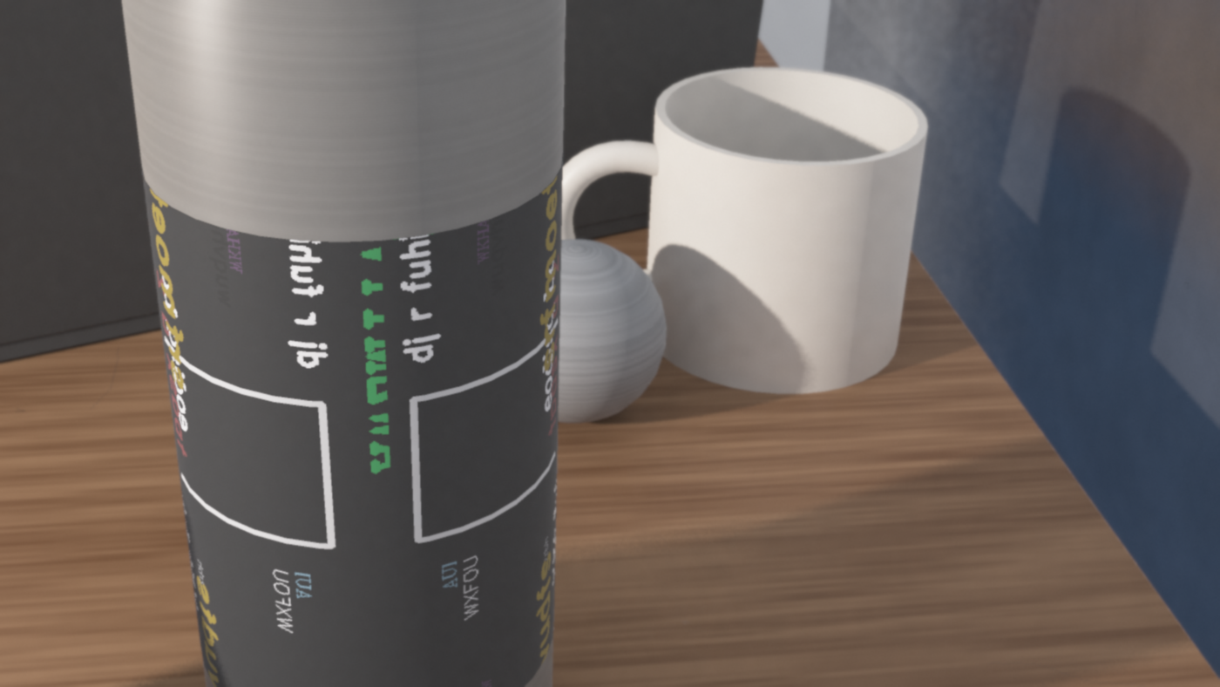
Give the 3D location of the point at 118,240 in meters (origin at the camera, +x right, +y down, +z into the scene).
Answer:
(-0.159, -0.033, 0.504)

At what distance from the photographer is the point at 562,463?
47.0cm

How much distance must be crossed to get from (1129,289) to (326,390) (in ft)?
1.416

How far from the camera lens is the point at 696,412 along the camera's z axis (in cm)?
49.7

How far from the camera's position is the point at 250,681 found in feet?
1.011

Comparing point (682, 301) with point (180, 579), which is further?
point (682, 301)

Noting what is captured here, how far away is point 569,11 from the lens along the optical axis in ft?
1.775

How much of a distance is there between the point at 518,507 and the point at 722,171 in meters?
0.205

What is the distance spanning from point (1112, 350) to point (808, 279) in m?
0.203

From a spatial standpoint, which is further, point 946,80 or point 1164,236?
point 946,80

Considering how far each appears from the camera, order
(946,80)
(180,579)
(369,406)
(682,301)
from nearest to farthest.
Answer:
(369,406) → (180,579) → (682,301) → (946,80)

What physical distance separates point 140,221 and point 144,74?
25.9cm

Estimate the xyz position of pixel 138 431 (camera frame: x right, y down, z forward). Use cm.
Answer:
(-14.4, 2.7, 47.7)

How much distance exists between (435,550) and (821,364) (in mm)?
241

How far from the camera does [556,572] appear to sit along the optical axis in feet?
1.389

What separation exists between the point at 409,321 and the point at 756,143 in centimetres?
31.3

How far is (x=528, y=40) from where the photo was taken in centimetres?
25.7

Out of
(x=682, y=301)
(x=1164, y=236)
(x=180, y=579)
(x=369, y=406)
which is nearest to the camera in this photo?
(x=369, y=406)

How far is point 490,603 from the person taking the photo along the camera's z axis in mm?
304

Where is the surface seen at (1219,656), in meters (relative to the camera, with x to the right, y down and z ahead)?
(0.219, 0.113, 0.561)

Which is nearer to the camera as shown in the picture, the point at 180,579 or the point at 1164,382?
the point at 180,579

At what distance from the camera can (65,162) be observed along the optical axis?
18.94 inches

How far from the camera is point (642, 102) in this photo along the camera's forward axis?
1.899ft
